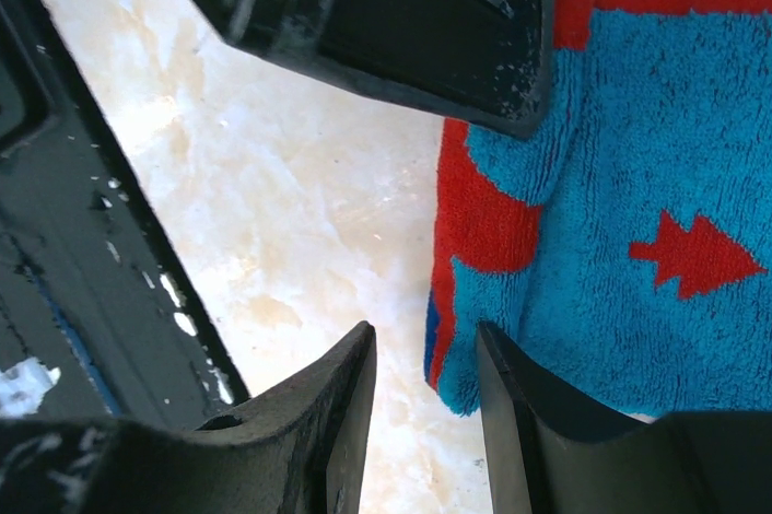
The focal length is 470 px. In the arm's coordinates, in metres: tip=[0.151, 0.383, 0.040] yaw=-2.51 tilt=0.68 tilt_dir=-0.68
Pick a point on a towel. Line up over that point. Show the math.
Towel: at (670, 237)
Spot straight below the gripper: (432, 324)
Error right in the picture ≈ 0.070 m
Error up in the picture ≈ 0.030 m
Picture right, in the arm's axes = (cos(yaw), sin(yaw)) = (cos(-2.51), sin(-2.51)) = (-0.807, -0.590)
Picture up, in the arm's axes = (-sin(yaw), cos(yaw)) = (0.590, -0.807)
Move = error right × picture right + error up × picture up = 0.070 × (-0.807, -0.590) + 0.030 × (0.590, -0.807) = (-0.039, -0.066) m
Target = tip + move = (0.151, 0.383) + (-0.039, -0.066) = (0.112, 0.317) m
Distance to move = √((-0.039)² + (-0.066)²) = 0.077 m
Lined up before the move (within 0.02 m)? 0.077 ≥ 0.02, so no
